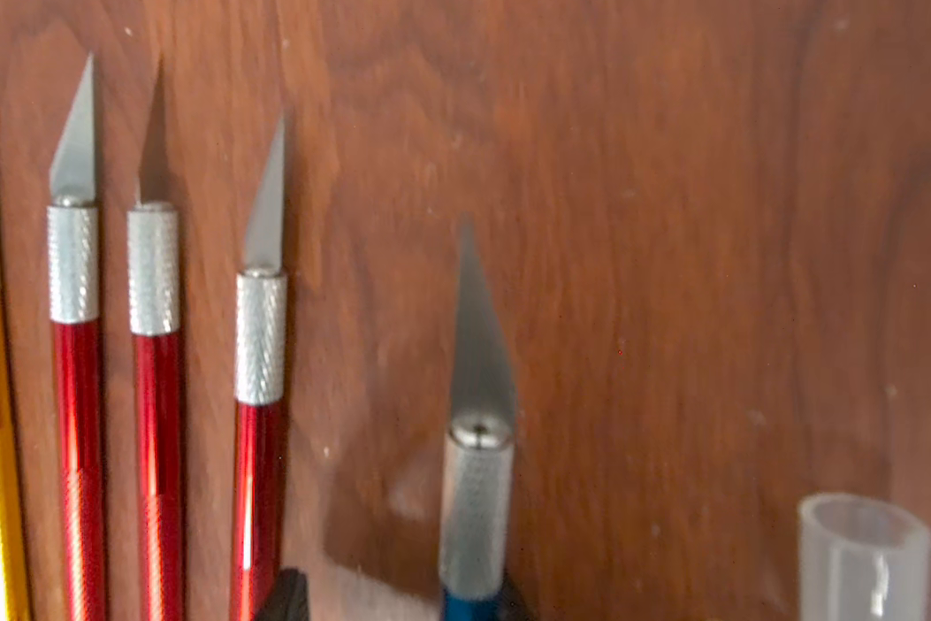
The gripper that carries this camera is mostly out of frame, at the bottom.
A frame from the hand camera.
Prompt: What lateral offset separates the blue knife at x=471, y=525 from the gripper's fingertips?
Response: The lateral offset of the blue knife at x=471, y=525 from the gripper fingertips is 1.1 cm right.

Prompt: Give me the range from the camera to the blue knife at x=471, y=525.
Response: Looking through the camera, the blue knife at x=471, y=525 is about 9.3 cm away.

Prompt: Homework: in the wrist camera image, how far above or below the gripper axis is the blue knife at x=471, y=525?
Response: To line the gripper up with the blue knife at x=471, y=525 in its own frame, it must move 1.2 cm up.

